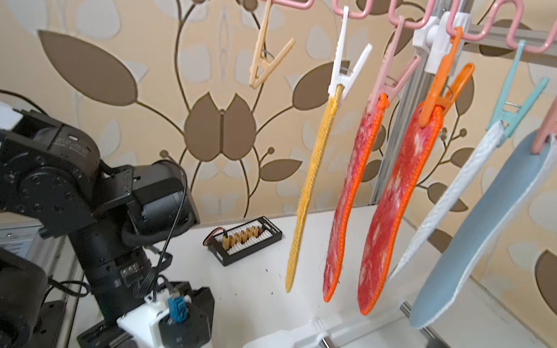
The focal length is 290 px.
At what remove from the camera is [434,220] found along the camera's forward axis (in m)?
0.283

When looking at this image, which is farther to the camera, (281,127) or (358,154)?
(281,127)

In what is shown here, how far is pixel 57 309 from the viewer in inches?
16.14

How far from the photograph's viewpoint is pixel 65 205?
241 mm

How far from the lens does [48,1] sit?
1.513 ft

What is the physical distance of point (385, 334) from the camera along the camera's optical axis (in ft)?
1.466

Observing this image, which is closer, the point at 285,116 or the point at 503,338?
the point at 503,338

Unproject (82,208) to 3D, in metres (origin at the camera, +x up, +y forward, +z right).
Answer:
(-0.027, 0.246, -0.166)

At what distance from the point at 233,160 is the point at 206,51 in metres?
0.217

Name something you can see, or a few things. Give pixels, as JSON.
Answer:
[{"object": "hanger", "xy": [284, 3]}]

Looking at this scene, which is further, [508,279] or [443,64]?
[508,279]

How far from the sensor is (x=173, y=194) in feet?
0.939

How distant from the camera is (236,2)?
54.7 cm

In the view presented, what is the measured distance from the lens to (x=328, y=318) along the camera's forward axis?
41.7 cm

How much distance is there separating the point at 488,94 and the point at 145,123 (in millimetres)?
680

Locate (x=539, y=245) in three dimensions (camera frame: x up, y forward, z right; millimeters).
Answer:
(-119, 504, 458)

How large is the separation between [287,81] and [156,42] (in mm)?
261

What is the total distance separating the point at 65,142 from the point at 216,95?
0.372 m
